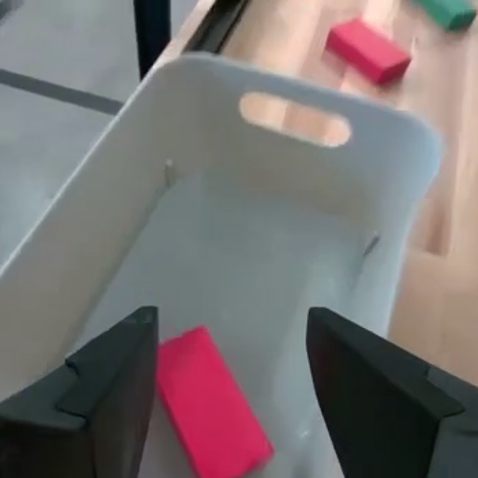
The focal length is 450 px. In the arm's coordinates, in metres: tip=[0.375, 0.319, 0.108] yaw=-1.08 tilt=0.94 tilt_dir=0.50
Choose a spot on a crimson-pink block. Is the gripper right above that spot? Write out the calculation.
Crimson-pink block: pixel (211, 408)
Spot straight below the gripper: (230, 414)
Error right in the picture ≈ -0.008 m
Error up in the picture ≈ 0.003 m
Picture right, in the arm's axes = (cos(yaw), sin(yaw)) = (cos(-1.08), sin(-1.08)) = (0.471, -0.882)
Picture up, in the arm's axes = (-sin(yaw), cos(yaw)) = (0.882, 0.471)
Move = error right × picture right + error up × picture up = -0.008 × (0.471, -0.882) + 0.003 × (0.882, 0.471) = (-0.001, 0.008) m
Target = tip + move = (0.375, 0.319) + (-0.001, 0.008) = (0.374, 0.327) m
Distance to move = √((-0.001)² + 0.008²) = 0.008 m
Lined up (within 0.02 m)? 0.008 < 0.02, so yes
